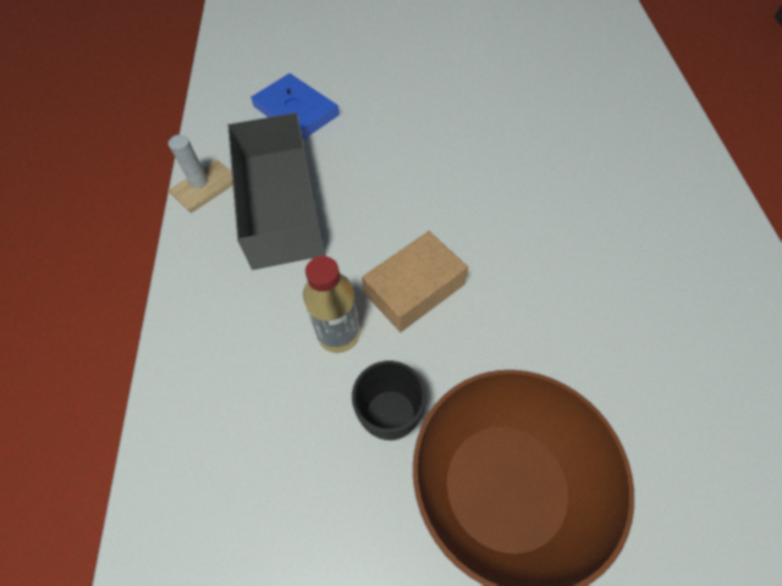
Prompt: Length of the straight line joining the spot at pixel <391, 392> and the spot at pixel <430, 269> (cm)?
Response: 13.8 cm

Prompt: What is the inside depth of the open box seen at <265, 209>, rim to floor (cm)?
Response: 5.8 cm

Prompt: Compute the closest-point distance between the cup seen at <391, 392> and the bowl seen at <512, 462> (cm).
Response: 0.6 cm

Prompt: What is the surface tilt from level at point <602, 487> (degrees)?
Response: 66 degrees

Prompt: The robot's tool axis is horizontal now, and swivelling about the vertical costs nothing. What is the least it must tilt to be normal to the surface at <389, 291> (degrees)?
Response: 90 degrees

